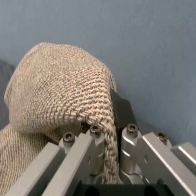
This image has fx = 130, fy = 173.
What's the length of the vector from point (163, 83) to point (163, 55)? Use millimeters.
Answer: That's roughly 70 mm.
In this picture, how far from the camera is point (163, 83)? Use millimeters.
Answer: Estimated at 422 mm.
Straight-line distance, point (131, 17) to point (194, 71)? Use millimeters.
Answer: That's roughly 209 mm.
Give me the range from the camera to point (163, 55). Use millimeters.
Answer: About 390 mm from the camera.
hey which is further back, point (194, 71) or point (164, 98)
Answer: Farther: point (164, 98)
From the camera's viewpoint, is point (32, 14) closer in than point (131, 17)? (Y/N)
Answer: N
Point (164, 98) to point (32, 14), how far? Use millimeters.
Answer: Just about 505 mm.
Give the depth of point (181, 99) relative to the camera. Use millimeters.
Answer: The depth is 422 mm.
